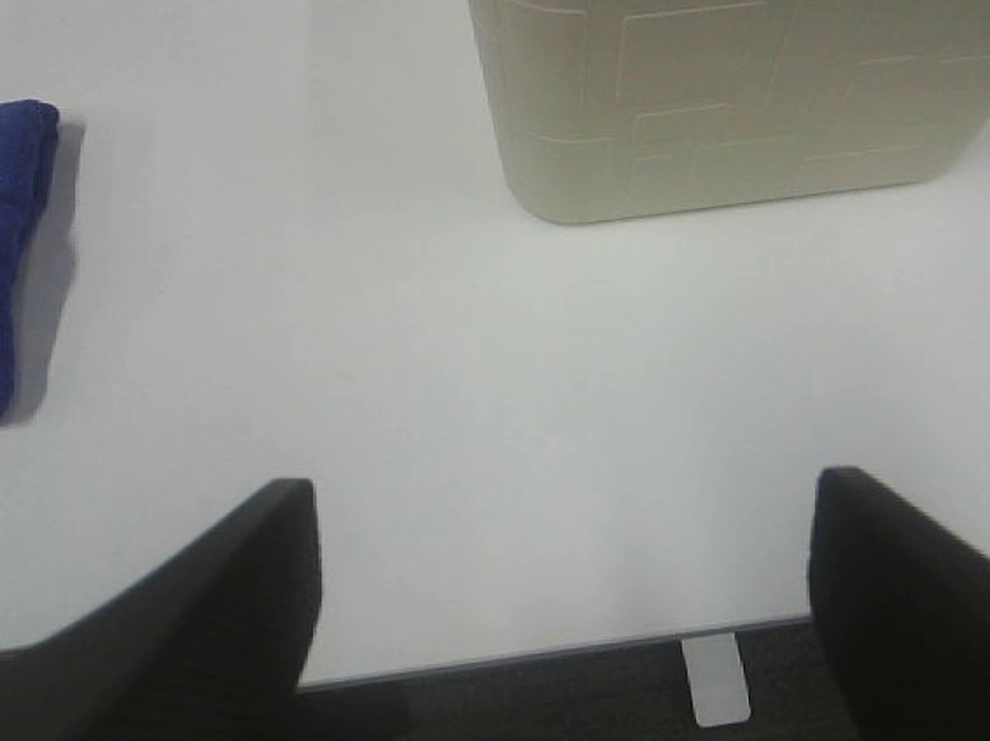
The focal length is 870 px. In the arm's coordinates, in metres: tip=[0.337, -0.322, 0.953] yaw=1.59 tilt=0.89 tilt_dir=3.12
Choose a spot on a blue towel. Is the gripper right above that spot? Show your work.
Blue towel: at (28, 121)
Where the gripper would land: (513, 709)
Error right in the image ≈ -0.217 m
Error up in the image ≈ 0.235 m
Image right, in the arm's axes = (cos(yaw), sin(yaw)) = (cos(1.59), sin(1.59)) = (-0.019, 1.000)
Image up, in the arm's axes = (-sin(yaw), cos(yaw)) = (-1.000, -0.019)
Move = error right * image right + error up * image up = -0.217 * (-0.019, 1.000) + 0.235 * (-1.000, -0.019) = (-0.231, -0.221) m
Target = tip + move = (0.337, -0.322) + (-0.231, -0.221) = (0.106, -0.543) m
Length of the move = sqrt((-0.231)^2 + (-0.221)^2) = 0.320 m
Lined up (within 0.02 m)? 0.320 >= 0.02, so no
